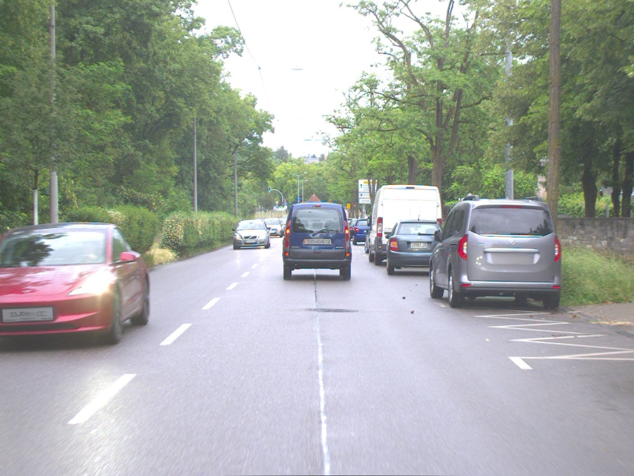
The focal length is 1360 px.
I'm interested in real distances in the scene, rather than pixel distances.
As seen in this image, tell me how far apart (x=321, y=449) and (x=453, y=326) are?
9.85 meters

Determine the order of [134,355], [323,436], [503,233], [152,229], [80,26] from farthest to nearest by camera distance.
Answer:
1. [80,26]
2. [152,229]
3. [503,233]
4. [134,355]
5. [323,436]

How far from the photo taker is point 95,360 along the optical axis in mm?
14102

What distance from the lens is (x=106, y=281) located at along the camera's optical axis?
16117mm

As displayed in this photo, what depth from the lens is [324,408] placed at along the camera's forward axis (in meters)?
10.7

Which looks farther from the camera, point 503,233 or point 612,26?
point 612,26

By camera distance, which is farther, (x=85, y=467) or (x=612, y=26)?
(x=612, y=26)

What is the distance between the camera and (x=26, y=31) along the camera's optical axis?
160 feet

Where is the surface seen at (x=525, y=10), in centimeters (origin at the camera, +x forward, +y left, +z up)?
(4420, -680, 737)

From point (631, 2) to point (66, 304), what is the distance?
710 inches

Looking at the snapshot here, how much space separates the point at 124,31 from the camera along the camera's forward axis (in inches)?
2577

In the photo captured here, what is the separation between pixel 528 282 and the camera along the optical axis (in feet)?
71.3

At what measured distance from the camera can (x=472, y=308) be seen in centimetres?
2220

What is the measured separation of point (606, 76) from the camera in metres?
34.7

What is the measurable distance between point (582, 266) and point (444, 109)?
31.5 metres

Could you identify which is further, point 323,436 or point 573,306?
point 573,306

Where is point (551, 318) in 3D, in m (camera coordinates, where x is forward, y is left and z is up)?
(20.34, -3.51, -1.19)

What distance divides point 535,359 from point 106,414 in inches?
227

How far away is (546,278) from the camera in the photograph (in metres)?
21.9

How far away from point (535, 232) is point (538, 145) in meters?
24.0

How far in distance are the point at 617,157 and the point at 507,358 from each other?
26.0 metres

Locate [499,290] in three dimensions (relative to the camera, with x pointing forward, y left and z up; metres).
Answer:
(21.83, -2.94, -0.84)

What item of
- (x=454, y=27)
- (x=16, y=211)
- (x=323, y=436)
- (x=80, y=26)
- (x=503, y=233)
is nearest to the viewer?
(x=323, y=436)
